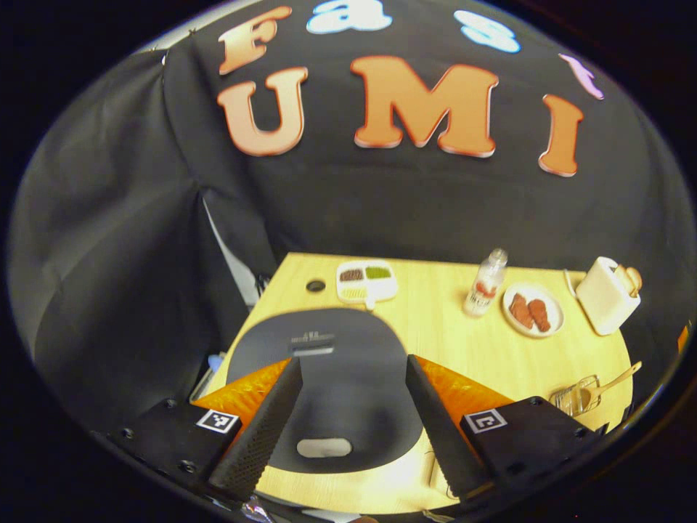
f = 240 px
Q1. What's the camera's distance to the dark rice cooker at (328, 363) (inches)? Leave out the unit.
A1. 9.9

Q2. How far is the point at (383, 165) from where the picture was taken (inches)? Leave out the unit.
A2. 23.5

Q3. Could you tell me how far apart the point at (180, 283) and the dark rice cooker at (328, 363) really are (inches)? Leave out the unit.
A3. 33.0

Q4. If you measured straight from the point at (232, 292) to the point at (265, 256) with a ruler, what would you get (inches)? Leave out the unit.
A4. 12.6

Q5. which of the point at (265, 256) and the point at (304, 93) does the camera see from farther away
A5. point at (265, 256)

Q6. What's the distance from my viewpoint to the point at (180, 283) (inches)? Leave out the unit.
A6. 30.1

